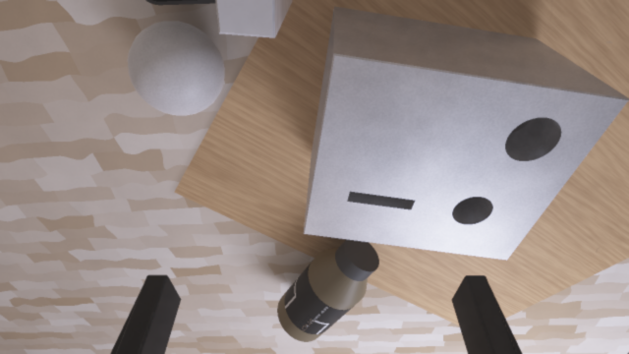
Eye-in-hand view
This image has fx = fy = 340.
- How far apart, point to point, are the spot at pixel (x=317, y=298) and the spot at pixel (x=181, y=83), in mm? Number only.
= 175
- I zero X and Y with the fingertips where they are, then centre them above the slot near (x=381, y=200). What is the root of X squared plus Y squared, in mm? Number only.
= 29
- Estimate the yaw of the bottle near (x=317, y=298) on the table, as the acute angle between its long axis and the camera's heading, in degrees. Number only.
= 24
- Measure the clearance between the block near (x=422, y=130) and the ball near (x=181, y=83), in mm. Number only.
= 50
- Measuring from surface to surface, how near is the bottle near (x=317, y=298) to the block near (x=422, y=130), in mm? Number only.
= 59
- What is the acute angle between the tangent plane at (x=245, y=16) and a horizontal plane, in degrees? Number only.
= 0
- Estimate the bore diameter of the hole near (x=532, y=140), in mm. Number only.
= 20
